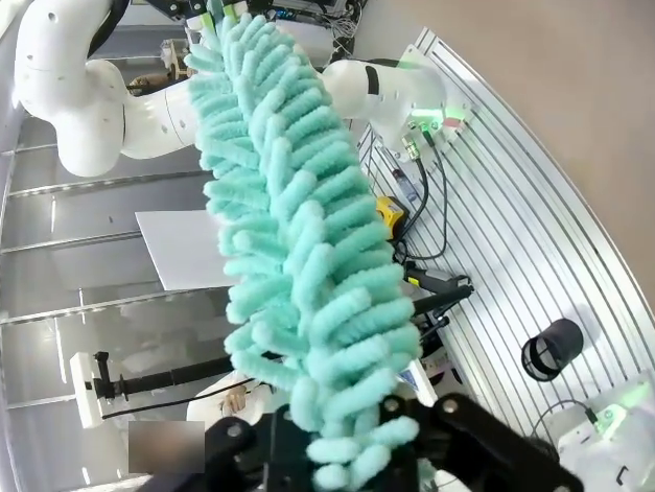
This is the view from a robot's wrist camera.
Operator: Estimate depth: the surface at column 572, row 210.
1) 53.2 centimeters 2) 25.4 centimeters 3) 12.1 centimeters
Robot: 1
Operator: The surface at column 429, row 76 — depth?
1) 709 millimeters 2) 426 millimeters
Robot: 1
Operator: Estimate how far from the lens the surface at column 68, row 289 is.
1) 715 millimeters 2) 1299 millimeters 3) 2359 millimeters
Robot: 3
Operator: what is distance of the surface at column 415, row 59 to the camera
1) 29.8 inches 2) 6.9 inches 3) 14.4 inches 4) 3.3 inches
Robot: 1
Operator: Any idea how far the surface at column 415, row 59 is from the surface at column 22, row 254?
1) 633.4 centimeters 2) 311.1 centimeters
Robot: 2
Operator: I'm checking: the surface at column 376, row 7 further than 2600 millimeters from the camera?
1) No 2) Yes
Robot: 1
